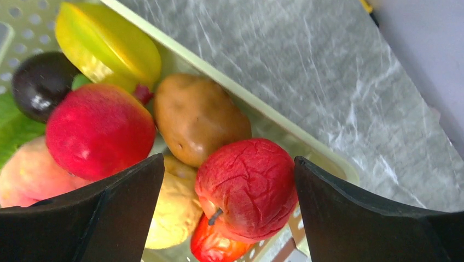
Q: left/right distance from the fingertips to the pale green basket @ 28,16
Measure in cm. Count right as positive.
A: -16.3
Q: Please estimate how far the pale green basket @ 28,16 lies ahead of the gripper tips along its pointing axis. Measure in cm.
A: 11.0
